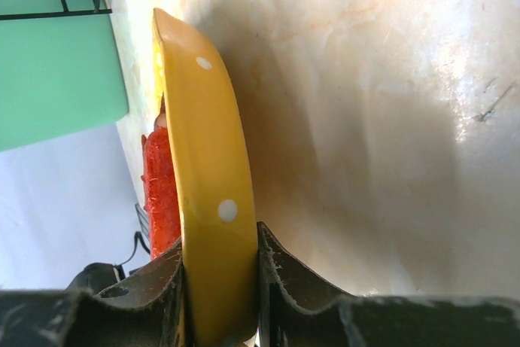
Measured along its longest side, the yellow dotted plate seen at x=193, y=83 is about 116 mm.
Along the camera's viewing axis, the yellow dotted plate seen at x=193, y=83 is 105 mm out.
